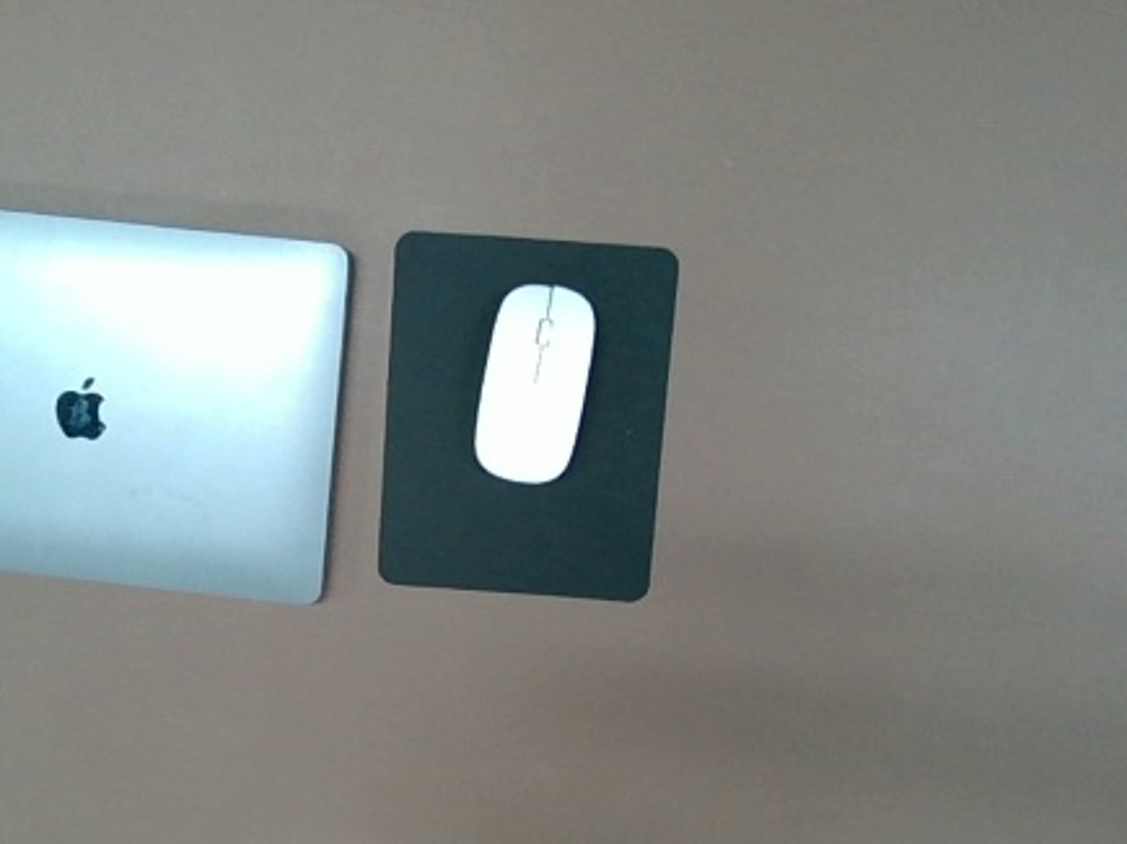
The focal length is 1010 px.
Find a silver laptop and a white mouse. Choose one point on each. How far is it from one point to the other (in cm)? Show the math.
Silver laptop: pixel (76, 399), depth ≈ 59.2 cm
White mouse: pixel (542, 343), depth ≈ 56.6 cm
Difference in the image plane ≈ 27.6 cm
Depth difference = 59.2 - 56.6 = 2.6 cm
Total distance = √(difference in the image plane² + depth difference²) = √(27.6² + 2.6²) = 27.7 cm
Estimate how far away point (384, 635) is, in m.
0.62
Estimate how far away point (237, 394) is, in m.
0.59
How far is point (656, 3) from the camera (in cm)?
55.8
